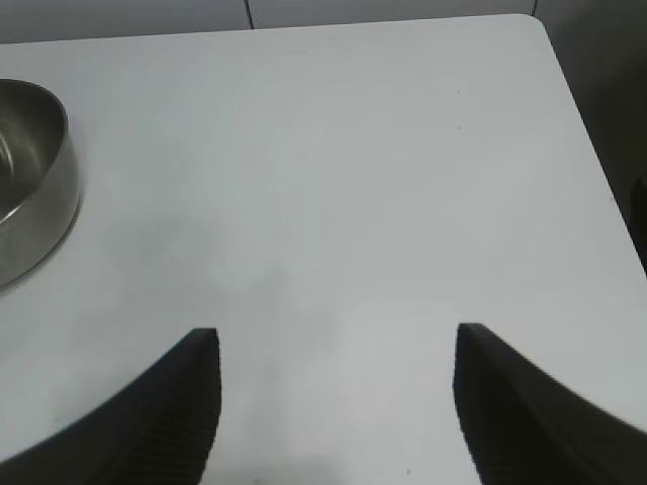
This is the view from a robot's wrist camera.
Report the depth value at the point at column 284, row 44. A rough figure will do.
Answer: 63 cm.
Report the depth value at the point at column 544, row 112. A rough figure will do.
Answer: 53 cm.
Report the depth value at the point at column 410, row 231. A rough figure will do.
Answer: 44 cm.
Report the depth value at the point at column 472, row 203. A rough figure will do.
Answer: 46 cm.
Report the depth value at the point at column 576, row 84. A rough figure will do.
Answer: 71 cm.
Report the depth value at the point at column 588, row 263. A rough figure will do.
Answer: 41 cm.
